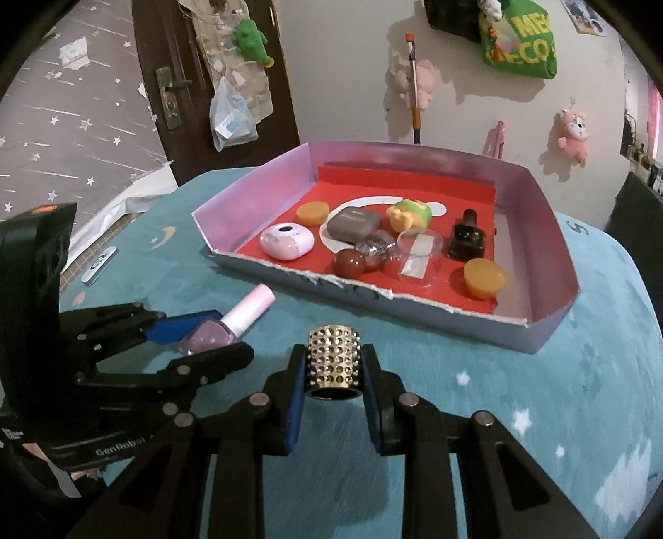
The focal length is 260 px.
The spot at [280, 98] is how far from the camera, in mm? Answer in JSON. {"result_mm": 1038}
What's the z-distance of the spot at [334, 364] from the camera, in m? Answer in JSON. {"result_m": 0.104}
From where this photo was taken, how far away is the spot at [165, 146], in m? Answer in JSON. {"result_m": 0.640}
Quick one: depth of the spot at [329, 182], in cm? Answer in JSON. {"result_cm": 36.0}
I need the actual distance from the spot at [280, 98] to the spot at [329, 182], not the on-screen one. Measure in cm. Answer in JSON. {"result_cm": 110.1}
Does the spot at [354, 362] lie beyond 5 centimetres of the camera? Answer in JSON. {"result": true}
